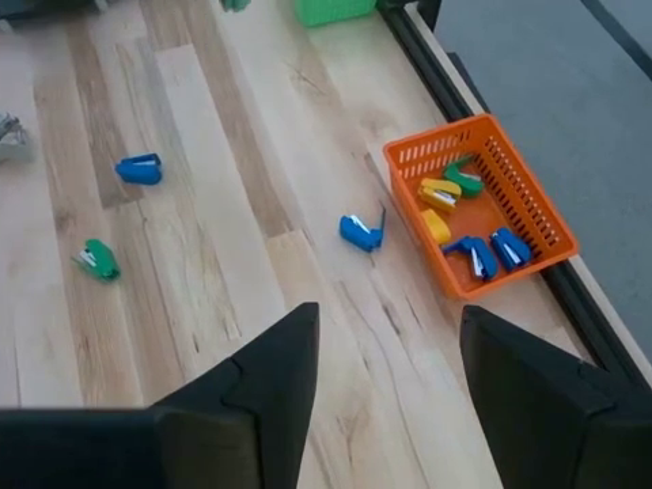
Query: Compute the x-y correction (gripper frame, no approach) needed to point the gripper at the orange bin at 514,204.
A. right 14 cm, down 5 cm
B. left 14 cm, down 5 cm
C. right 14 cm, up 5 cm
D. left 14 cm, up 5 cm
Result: A.
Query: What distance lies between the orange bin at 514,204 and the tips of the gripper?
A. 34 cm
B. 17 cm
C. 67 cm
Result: A.
